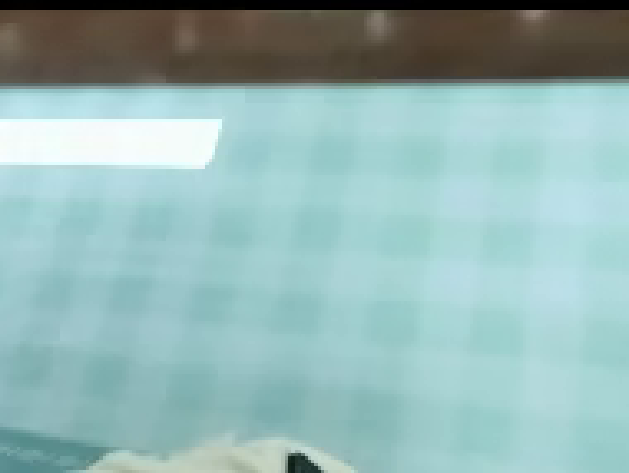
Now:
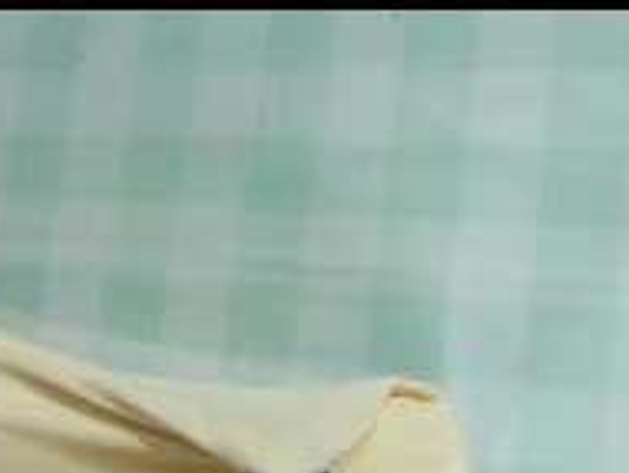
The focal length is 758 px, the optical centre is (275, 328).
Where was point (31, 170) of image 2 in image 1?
[235, 213]
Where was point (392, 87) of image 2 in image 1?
[500, 171]
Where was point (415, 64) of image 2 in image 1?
[517, 158]
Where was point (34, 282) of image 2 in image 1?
[229, 286]
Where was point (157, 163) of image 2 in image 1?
[328, 212]
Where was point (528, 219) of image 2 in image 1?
[596, 257]
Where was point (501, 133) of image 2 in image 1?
[577, 202]
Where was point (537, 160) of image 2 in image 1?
[603, 219]
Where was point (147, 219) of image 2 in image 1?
[318, 248]
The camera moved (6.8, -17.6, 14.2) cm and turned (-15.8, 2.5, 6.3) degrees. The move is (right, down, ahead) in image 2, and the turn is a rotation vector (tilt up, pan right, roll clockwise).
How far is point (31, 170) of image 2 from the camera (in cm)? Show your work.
Match in image 1: (235, 213)
Lens distortion: small
Without the rotation = (235, 213) rotated by (15.8, -2.5, -6.3) degrees = (171, -9)
Disparity in y = -9 − 170 = -179 px
Pixels from centre = -9 − 328 = -337 px
Depth = (focal length × move down − pixels from centre × move ahead) / disparity = (758 × (-17.6) − (-337) × 14.2) / (-179) = (-13340.8 − (-4785.4)) / (-179) = -8555.4 / (-179) = 47.8 cm
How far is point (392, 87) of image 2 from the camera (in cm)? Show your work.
Match in image 1: (500, 171)
Lens distortion: small
Without the rotation = (500, 171) rotated by (15.8, -2.5, -6.3) degrees = (454, -88)
Disparity in y = -88 − 87 = -175 px
Pixels from centre = -88 − 328 = -416 px
Depth = (focal length × move down − pixels from centre × move ahead) / disparity = (758 × (-17.6) − (-416) × 14.2) / (-175) = (-13340.8 − (-5907.2)) / (-175) = -7433.6 / (-175) = 42.5 cm
